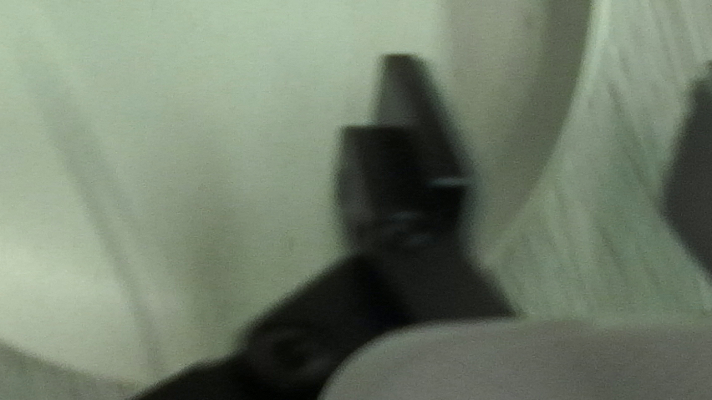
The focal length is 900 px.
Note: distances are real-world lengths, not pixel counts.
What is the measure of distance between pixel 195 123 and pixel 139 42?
2.5 cm

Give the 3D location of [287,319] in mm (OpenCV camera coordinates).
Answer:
(-8, 14, 109)

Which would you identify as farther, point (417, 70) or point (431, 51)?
point (431, 51)

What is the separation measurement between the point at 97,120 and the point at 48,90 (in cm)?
1.6

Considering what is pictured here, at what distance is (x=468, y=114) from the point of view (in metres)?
0.199

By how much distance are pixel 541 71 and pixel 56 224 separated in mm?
148

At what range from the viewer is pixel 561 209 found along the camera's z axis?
0.694 ft

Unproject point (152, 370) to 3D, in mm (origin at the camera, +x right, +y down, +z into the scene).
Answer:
(-57, 48, 252)

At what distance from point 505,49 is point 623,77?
0.94 inches

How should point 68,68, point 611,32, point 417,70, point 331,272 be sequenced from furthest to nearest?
1. point 68,68
2. point 611,32
3. point 417,70
4. point 331,272

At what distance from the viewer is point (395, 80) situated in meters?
0.142

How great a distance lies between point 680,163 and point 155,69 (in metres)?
0.119

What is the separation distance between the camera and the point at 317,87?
20.9 cm

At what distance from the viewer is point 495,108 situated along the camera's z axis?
194mm

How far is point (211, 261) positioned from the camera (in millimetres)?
247

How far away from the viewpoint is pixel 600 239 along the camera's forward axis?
8.37 inches

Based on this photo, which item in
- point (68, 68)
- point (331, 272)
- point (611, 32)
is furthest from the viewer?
point (68, 68)

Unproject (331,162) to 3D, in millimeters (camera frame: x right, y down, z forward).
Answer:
(-6, -9, 219)

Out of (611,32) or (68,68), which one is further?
(68,68)

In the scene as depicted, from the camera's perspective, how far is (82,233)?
0.256 meters

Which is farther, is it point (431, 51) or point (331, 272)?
point (431, 51)

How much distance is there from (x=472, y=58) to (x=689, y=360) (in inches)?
4.61

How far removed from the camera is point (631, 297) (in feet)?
0.719
